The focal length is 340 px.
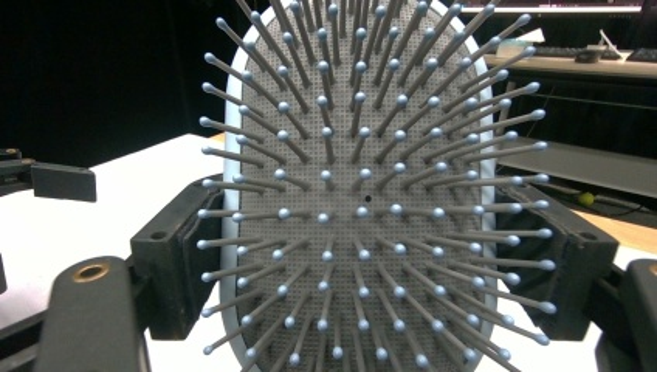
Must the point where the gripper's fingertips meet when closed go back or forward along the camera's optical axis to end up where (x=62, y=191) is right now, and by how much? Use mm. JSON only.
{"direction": "forward", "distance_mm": 124}

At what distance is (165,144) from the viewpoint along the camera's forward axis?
1.914 ft

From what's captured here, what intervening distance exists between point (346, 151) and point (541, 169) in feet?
5.578

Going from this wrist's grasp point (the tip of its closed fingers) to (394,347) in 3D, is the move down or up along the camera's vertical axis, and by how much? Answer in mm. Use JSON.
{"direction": "down", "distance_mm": 32}

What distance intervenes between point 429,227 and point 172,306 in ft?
0.203

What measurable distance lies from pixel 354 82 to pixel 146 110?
51.41 inches

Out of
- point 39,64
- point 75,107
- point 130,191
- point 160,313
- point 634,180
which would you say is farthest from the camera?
point 634,180

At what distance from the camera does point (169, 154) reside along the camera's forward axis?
1.788 ft

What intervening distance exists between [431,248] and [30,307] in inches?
13.08

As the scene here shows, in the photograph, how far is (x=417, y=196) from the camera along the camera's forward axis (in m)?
0.087

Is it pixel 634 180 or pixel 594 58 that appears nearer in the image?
pixel 594 58

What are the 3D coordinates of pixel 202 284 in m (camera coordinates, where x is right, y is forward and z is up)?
(-0.029, 0.078, -0.023)

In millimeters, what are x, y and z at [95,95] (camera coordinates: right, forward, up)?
(-726, 1044, 287)

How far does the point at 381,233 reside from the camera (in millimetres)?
84

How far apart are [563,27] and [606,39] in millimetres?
201

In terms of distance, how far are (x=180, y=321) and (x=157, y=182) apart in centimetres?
43.8

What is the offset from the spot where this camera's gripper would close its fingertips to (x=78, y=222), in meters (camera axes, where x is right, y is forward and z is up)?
(-0.286, 0.259, -0.031)

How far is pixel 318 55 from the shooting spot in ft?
0.292

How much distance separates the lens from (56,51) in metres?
0.941

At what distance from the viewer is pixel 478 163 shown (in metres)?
0.088

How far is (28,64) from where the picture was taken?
2.953 feet

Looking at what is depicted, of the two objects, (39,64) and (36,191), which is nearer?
(36,191)

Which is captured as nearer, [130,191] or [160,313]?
[160,313]

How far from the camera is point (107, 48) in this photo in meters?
1.043

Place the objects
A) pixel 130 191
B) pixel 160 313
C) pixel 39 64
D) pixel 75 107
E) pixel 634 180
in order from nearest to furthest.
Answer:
pixel 160 313
pixel 130 191
pixel 39 64
pixel 75 107
pixel 634 180

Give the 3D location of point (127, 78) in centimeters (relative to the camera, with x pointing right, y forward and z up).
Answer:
(-66.6, 111.5, 36.3)

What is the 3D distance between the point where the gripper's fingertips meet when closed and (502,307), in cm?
21.6
